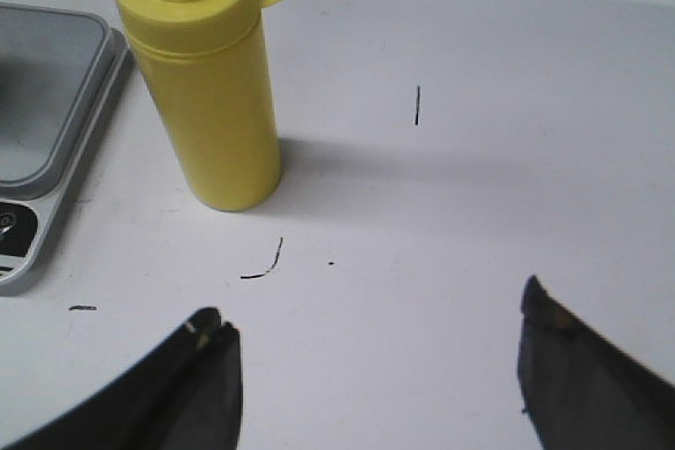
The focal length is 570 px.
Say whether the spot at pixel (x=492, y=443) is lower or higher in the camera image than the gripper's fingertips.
The spot at pixel (x=492, y=443) is lower in the camera image.
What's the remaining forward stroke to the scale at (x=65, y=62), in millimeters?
The scale at (x=65, y=62): 288 millimeters.
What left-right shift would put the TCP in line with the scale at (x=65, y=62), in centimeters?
I'd say 20.6 centimeters left.
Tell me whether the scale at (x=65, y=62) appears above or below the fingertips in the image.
The scale at (x=65, y=62) appears above the fingertips in the image.
